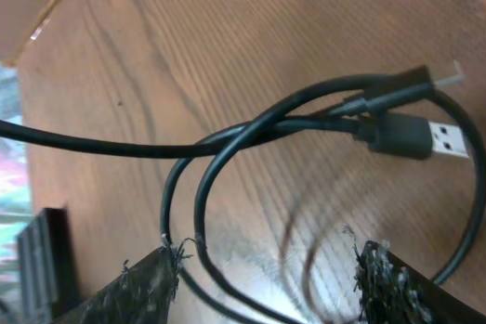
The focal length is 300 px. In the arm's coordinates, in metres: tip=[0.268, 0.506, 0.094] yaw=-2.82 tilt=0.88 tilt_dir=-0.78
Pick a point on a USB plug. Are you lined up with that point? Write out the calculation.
USB plug: at (419, 137)
Where the gripper would land if it went straight down: (338, 274)
Error right in the picture: about 0.052 m
Error up in the picture: about 0.044 m
Picture right, in the arm's axes = (cos(yaw), sin(yaw)) = (cos(-2.82), sin(-2.82)) = (-0.949, -0.316)
Picture up, in the arm's axes = (-sin(yaw), cos(yaw)) = (0.316, -0.949)
Move = error right * picture right + error up * picture up = 0.052 * (-0.949, -0.316) + 0.044 * (0.316, -0.949) = (-0.035, -0.058) m
Goal = tip + move = (0.268, 0.506) + (-0.035, -0.058) = (0.233, 0.448) m
Distance to move = sqrt((-0.035)^2 + (-0.058)^2) = 0.068 m
Lined up (within 0.02 m)? 0.068 >= 0.02, so no
